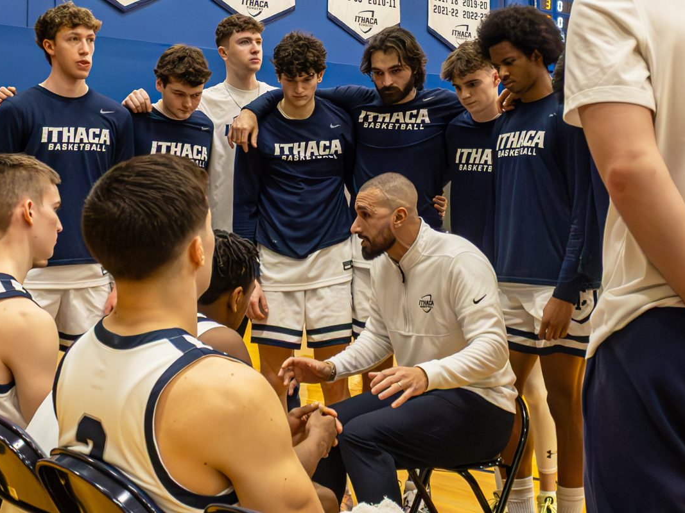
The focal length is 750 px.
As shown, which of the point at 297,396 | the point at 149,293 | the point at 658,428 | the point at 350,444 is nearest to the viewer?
the point at 658,428

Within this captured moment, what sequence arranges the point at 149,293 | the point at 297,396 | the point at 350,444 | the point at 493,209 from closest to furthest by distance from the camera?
1. the point at 149,293
2. the point at 350,444
3. the point at 297,396
4. the point at 493,209

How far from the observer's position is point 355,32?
7.99 meters

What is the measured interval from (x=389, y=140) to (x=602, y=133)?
272 centimetres

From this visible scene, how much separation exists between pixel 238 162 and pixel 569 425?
6.91 ft

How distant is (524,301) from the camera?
3211 mm

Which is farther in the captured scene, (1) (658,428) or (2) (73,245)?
(2) (73,245)

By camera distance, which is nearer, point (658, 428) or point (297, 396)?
point (658, 428)

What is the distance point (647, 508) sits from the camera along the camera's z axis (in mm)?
1191

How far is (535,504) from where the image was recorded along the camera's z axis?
11.4ft

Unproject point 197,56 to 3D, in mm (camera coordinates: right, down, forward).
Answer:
(-756, -1041, 3904)

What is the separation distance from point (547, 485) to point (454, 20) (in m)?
6.64

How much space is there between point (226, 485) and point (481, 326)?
1.55m

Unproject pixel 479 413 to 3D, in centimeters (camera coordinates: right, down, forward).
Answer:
(48, 55, 264)

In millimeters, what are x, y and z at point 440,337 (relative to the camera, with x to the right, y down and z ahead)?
(370, 308, 2864)

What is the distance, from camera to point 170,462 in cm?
127

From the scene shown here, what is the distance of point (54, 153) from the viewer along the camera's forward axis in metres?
3.67

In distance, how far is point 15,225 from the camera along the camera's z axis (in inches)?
95.5

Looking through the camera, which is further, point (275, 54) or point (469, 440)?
point (275, 54)

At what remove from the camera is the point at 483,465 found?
2.66 m

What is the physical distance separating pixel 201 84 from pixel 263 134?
0.42m

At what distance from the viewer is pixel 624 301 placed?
1.22m

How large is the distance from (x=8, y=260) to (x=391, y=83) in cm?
219
